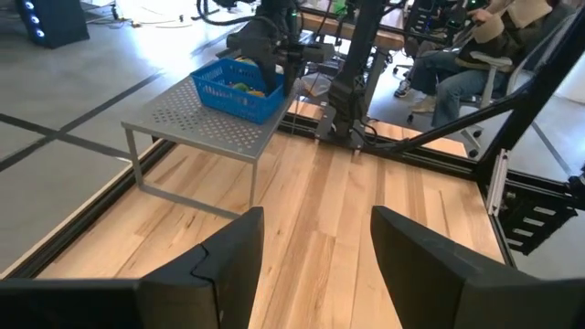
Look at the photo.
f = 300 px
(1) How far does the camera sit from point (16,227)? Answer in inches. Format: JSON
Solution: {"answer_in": 55.1}
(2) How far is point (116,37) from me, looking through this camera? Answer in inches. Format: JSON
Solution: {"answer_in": 134.6}
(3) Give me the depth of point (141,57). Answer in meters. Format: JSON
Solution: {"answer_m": 3.097}
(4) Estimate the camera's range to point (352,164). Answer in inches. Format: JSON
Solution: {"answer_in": 28.4}
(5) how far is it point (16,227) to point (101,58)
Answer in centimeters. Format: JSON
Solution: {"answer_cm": 215.9}
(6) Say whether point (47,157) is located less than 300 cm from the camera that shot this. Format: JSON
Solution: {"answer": true}
